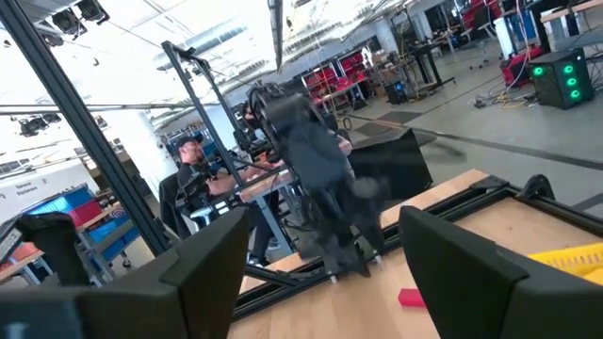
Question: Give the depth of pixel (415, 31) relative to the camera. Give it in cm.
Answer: 525.3 centimetres from the camera.

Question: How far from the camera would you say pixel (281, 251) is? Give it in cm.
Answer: 214.0 centimetres from the camera.

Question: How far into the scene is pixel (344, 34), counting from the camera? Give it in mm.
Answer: 5147 millimetres from the camera.

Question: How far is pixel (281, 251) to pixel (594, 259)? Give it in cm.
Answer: Somewhere around 189.2 centimetres.

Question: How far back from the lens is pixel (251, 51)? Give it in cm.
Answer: It's about 496.0 centimetres away.

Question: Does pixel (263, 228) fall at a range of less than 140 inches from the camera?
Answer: yes

